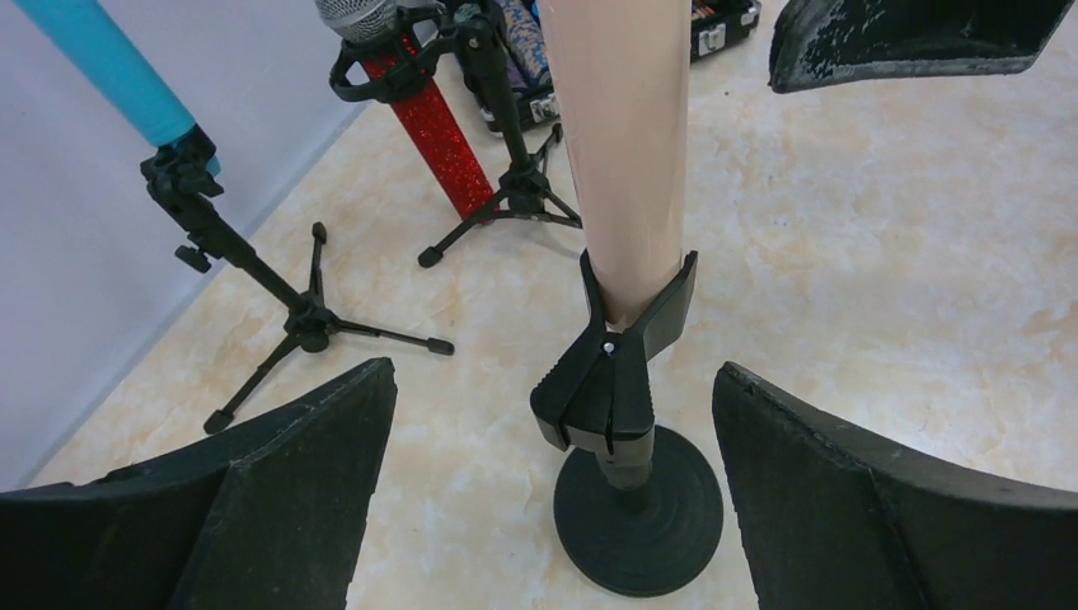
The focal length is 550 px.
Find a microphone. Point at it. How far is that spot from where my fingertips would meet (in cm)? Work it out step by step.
Where the fingertips would meet: pixel (547, 376), depth ≈ 14.9 cm
Microphone: pixel (151, 108), depth ≈ 33.2 cm
Forward = object depth − fingertip depth = 33.2 − 14.9 = 18.3 cm
Right of the fingertips ≈ -24.3 cm
Down from the fingertips ≈ -14.0 cm
Straight-line distance = √(forward² + right² + down²) = √(18.3² + (-24.3)² + (-14.0)²) = 33.5 cm
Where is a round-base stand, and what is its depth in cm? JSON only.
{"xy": [638, 536], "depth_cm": 34.1}
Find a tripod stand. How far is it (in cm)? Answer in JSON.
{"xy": [181, 184], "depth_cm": 32.6}
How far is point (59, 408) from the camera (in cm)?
49.5
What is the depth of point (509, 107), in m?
0.388
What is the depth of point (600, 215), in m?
0.161
